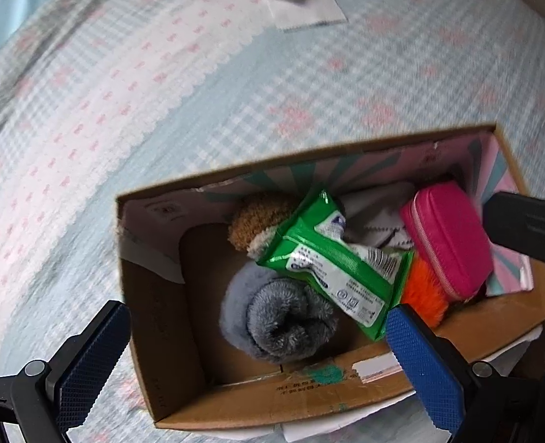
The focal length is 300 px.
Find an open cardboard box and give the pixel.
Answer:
[309, 405]

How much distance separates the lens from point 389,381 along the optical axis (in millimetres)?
169

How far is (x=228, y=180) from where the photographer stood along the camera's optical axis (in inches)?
8.22

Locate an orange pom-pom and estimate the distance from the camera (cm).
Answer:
(421, 292), 20.9 cm

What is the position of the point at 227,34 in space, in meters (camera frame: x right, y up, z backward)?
(-0.057, 0.248, -0.344)

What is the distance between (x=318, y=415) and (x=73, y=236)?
31.7 centimetres

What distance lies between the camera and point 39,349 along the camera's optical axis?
0.274m

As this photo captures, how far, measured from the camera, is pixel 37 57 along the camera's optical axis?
0.363 meters

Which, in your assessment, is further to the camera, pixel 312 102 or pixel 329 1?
pixel 329 1

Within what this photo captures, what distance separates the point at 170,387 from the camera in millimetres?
193

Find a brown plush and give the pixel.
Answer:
[254, 222]

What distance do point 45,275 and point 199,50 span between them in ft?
1.147

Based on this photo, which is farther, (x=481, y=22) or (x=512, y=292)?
(x=481, y=22)

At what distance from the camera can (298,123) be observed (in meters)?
0.312

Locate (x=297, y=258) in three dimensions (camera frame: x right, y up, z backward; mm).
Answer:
(17, -24, -199)

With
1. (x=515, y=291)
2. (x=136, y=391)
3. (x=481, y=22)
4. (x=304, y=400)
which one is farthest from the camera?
(x=481, y=22)

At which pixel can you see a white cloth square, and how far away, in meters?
[303, 1], 0.342 meters

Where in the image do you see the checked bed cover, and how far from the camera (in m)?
(112, 114), 0.332 m

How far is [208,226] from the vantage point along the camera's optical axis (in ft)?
0.926

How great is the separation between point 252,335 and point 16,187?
1.326 feet

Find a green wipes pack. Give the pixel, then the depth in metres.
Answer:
(332, 256), 0.195 metres

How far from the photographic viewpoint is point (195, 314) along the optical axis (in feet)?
0.871

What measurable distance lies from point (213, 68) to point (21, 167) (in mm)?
319
